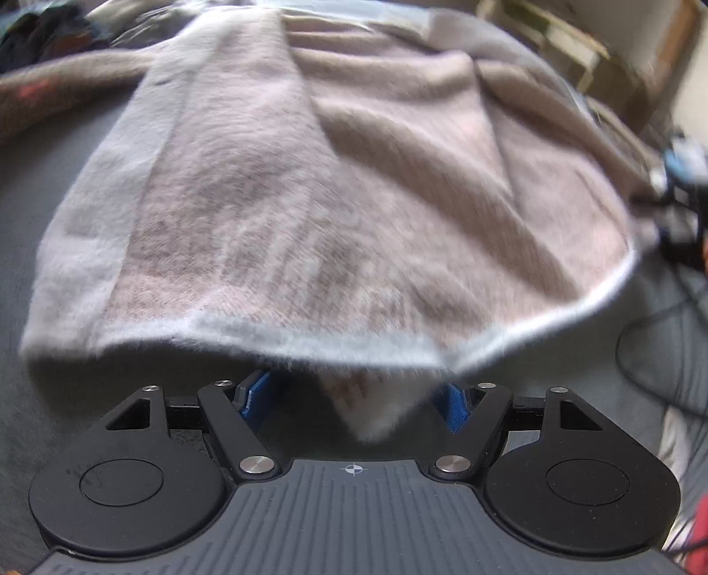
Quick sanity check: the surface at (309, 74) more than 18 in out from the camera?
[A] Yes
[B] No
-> B
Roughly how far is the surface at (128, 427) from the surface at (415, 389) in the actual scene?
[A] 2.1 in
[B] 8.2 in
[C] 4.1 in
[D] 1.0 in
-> C
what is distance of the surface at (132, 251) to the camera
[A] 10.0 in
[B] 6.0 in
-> B
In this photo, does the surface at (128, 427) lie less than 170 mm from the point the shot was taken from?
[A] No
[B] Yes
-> B
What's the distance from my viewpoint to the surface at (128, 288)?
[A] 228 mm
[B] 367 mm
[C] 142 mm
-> C
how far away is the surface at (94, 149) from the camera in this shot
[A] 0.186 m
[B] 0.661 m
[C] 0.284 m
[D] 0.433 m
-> A
